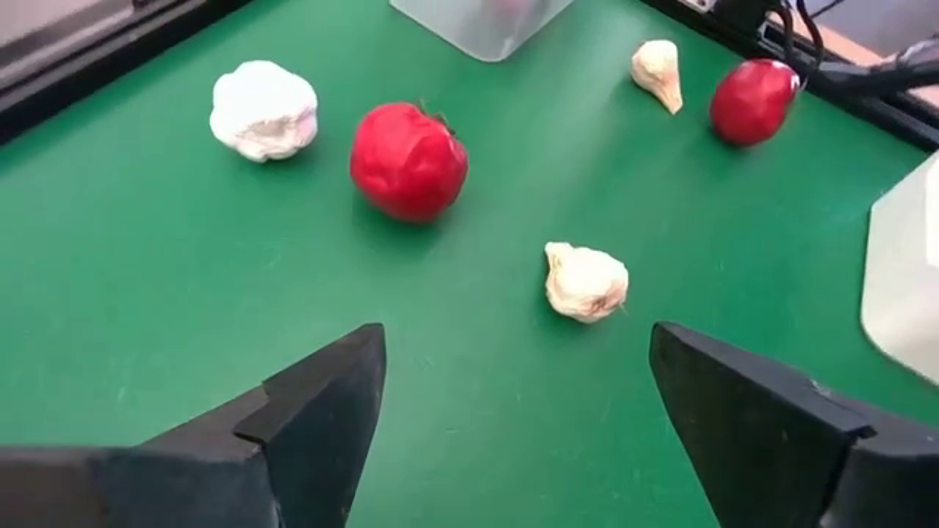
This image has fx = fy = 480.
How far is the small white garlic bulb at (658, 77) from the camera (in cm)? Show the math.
Physical span ≈ 3.7 cm
Opposite edges: (635, 80), (679, 75)
Apparent span = √((679 − 635)² + (80 − 75)²) = 44 px
Distance from the camera = focal length × physical span ÷ apparent span = 480 × 3.7 ÷ 44 = 40.4 cm
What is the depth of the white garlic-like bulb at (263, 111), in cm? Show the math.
Physical span ≈ 5.5 cm
Opposite edges: (242, 153), (286, 70)
Apparent span = √((286 − 242)² + (153 − 70)²) = 94 px
Distance from the camera = focal length × physical span ÷ apparent span = 480 × 5.5 ÷ 94 = 28.1 cm
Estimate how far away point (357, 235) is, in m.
0.295
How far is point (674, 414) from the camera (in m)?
0.096
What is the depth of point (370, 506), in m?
0.224
